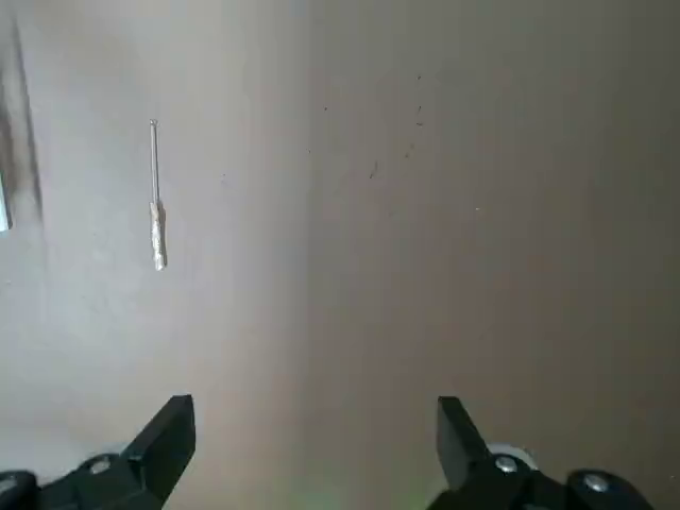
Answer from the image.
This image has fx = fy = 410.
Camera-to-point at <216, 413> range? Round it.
About 61 cm
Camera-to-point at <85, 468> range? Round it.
About 9 cm
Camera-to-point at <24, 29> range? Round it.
About 50 cm
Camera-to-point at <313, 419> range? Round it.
About 61 cm
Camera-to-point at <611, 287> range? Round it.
About 56 cm
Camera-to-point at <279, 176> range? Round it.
About 54 cm
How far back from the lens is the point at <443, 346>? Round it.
About 58 cm
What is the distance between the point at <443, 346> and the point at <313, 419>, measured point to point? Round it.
About 22 cm
